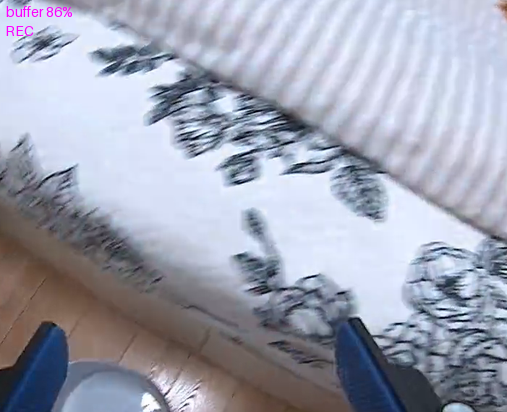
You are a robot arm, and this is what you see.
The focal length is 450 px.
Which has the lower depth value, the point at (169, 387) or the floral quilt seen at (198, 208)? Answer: The floral quilt seen at (198, 208)
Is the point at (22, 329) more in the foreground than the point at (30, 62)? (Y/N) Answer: N
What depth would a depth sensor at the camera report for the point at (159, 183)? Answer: Approximately 37 centimeters
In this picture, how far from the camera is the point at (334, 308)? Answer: Approximately 36 centimeters
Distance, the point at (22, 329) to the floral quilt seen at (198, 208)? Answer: Approximately 73 centimeters
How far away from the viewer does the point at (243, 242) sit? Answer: Approximately 37 centimeters
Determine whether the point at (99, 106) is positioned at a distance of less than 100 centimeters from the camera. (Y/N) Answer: Y
